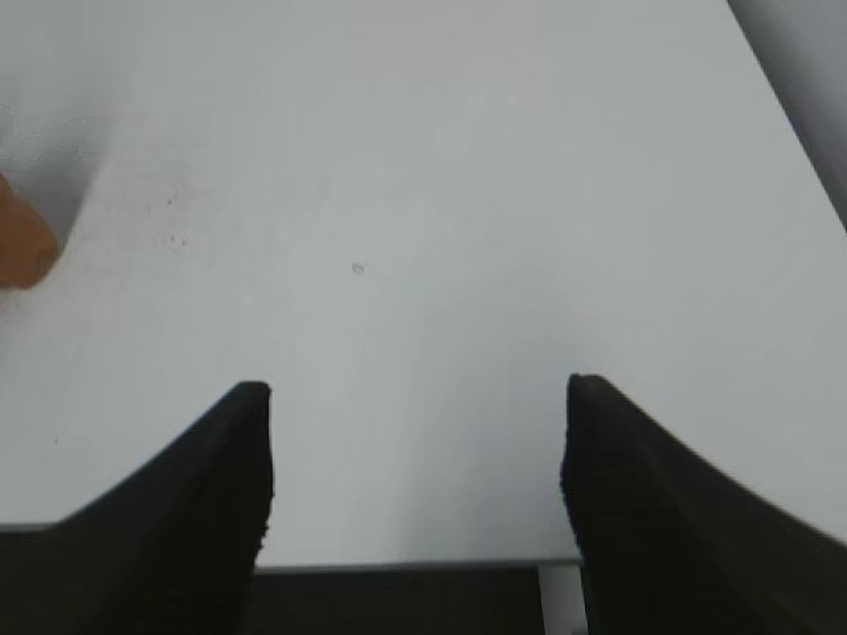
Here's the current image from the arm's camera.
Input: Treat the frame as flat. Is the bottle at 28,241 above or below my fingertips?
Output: Above.
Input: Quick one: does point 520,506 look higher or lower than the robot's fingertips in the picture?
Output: Lower.
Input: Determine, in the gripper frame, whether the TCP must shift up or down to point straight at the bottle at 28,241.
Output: Down.
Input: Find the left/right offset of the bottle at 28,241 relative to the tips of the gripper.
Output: Left 0.240 metres.
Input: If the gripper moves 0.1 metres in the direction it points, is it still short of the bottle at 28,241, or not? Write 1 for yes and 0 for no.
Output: 1
